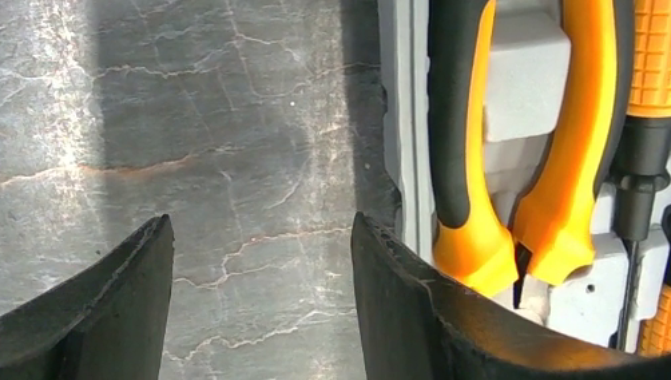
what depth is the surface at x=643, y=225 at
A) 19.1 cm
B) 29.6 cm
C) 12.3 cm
A)

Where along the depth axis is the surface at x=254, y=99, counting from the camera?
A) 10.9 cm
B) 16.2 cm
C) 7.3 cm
B)

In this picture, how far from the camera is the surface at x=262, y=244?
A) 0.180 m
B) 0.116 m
A)

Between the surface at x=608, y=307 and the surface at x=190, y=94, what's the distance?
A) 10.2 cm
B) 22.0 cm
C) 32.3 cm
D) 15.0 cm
D)

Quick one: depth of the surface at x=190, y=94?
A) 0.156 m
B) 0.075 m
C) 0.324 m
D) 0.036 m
A)

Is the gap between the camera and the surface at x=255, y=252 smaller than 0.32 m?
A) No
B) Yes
B)

